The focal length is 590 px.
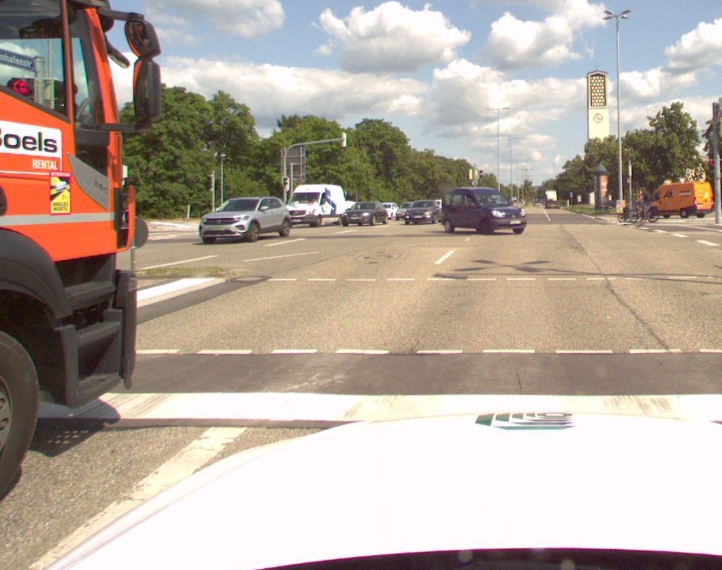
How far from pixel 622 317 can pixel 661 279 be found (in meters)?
3.35

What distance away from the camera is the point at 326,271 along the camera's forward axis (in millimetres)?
12143

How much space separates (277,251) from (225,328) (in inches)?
420

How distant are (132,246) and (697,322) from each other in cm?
570

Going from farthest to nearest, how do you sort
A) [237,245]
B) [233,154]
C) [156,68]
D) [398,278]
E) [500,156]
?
[233,154] → [500,156] → [237,245] → [398,278] → [156,68]

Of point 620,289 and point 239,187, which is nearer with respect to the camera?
point 620,289

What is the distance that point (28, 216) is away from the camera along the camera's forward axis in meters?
3.67

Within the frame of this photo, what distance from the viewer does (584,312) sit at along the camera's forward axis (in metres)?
7.15

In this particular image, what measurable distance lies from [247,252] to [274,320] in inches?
417

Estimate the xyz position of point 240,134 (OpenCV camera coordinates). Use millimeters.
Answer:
(-12023, -15590, 65112)

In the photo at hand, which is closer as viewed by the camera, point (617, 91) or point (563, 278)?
point (563, 278)

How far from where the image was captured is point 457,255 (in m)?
14.3

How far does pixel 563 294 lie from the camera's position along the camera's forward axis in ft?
27.7

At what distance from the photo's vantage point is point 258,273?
40.5ft

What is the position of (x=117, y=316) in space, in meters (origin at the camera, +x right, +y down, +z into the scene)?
(-1.49, 0.16, 4.44)

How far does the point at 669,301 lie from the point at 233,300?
6106 millimetres

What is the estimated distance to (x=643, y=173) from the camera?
5733cm

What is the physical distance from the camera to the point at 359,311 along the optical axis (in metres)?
8.02

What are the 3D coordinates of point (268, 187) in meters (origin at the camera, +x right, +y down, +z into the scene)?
(-9.42, -10.45, 66.99)

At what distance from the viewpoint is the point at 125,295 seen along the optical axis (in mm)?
4301

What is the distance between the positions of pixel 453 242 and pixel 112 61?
47.4 ft

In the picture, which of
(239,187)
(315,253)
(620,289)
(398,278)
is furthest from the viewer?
(239,187)

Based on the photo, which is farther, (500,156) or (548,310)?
(500,156)
